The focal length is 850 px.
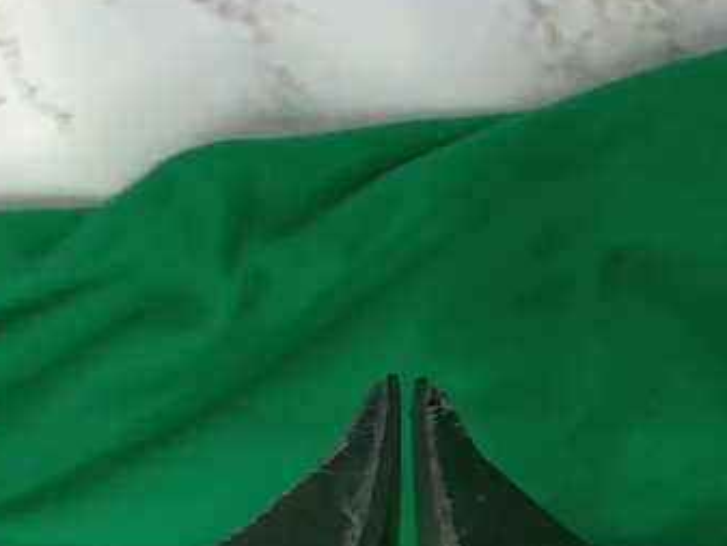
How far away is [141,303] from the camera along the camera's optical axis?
0.612 ft

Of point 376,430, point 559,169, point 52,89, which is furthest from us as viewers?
point 52,89

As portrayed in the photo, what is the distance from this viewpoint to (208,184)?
0.178 m

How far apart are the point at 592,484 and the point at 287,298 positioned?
7.5cm

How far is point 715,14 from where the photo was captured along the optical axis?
0.523 ft

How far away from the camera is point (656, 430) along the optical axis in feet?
0.557

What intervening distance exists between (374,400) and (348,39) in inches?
3.08

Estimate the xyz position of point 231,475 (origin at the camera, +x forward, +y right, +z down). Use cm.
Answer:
(19.1, -2.9, 4.6)

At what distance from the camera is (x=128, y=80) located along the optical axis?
7.26 inches

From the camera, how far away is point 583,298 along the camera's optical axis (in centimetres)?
17.0

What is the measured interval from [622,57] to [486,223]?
4.2 cm

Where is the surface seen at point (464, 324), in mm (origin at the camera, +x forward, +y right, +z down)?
(176, 21, 11)

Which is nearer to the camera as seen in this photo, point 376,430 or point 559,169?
point 376,430

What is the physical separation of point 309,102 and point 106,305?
0.062 metres

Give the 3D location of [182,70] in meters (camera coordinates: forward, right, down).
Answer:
(0.182, -0.038, -0.043)

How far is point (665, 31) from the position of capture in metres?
0.162

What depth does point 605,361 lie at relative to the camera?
17.1 cm

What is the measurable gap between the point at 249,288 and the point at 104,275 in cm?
3.2

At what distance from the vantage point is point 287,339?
0.183 m

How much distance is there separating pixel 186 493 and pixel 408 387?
0.190 ft

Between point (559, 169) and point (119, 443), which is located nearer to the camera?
point (559, 169)

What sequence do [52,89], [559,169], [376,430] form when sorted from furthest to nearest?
[52,89]
[559,169]
[376,430]
